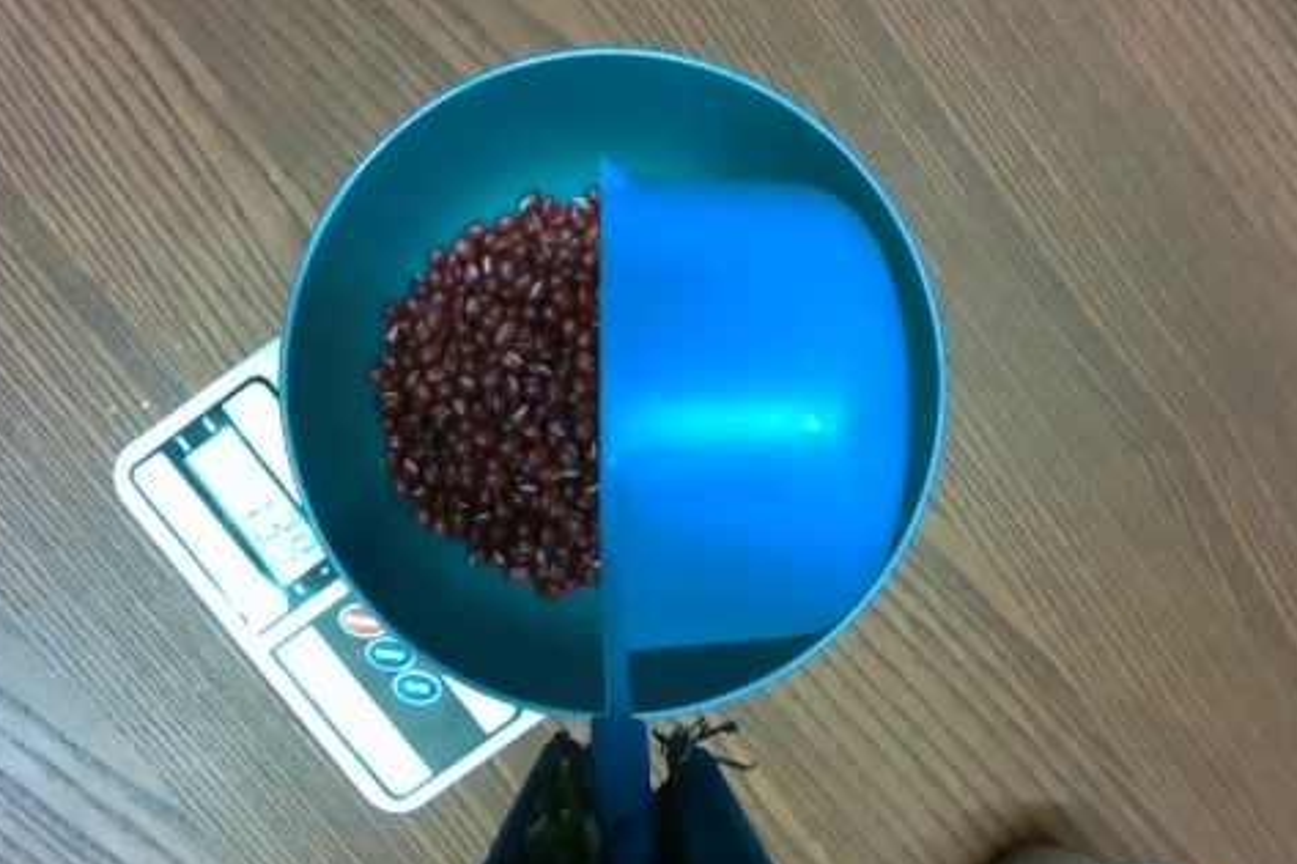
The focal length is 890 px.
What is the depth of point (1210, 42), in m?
0.359
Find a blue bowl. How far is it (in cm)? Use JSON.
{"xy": [656, 111], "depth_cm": 24.0}
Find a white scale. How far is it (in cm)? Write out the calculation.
Pixel: (407, 728)
Edges: (187, 404), (453, 780)
Size in the image = √((453 - 187)² + (780 - 404)²) = 461 px
Actual size ≈ 15.2 cm
Distance = focal length · actual size / size in the image = 890 · 15.2 / 461 = 29.3 cm
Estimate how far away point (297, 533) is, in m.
0.290
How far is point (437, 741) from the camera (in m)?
0.300
